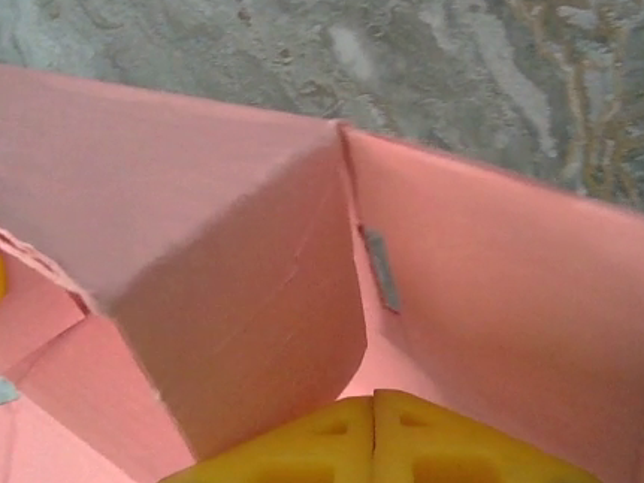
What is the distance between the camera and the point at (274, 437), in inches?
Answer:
3.1 in
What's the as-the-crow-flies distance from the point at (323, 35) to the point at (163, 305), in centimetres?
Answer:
22.6 cm
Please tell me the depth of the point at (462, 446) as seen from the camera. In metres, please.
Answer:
0.073 m
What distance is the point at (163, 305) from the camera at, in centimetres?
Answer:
6.7 cm
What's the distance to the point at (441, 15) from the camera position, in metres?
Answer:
0.244 m
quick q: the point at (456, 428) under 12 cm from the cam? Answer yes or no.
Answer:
yes
